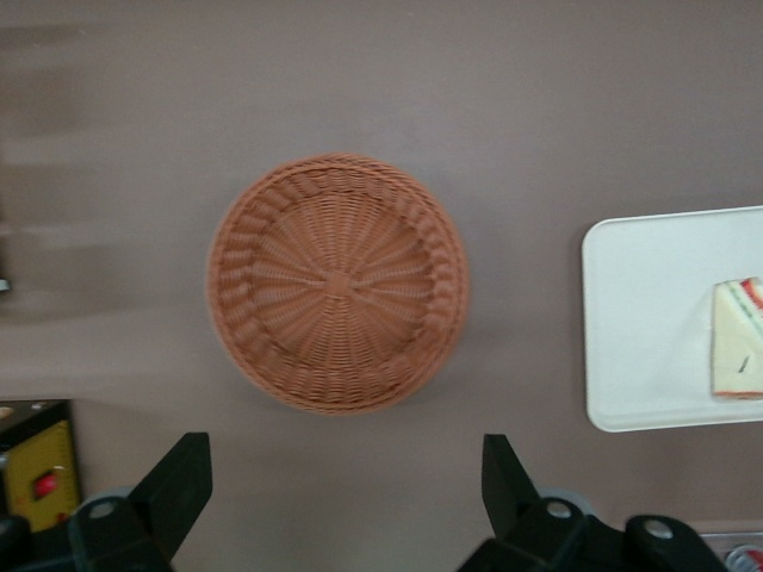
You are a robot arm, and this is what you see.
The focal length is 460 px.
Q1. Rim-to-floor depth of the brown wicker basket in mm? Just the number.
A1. 45

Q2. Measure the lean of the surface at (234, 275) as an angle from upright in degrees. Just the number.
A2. 37

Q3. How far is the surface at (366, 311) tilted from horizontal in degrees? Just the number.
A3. 2

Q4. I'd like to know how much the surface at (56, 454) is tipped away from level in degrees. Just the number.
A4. 89

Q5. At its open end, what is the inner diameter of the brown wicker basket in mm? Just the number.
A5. 275

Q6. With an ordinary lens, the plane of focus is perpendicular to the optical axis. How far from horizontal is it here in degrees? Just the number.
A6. 7

